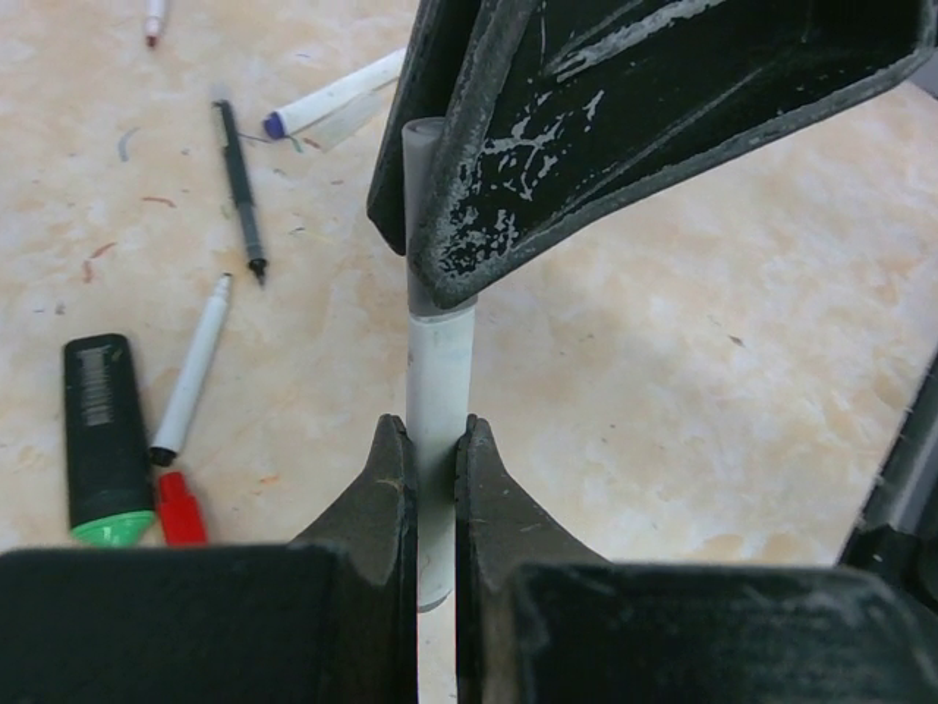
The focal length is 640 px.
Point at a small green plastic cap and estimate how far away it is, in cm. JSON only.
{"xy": [113, 531], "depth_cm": 21.0}
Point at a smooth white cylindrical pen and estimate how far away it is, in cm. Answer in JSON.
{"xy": [173, 429], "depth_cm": 23.4}
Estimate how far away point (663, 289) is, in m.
0.314
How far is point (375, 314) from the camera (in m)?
0.280
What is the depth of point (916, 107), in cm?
42.1
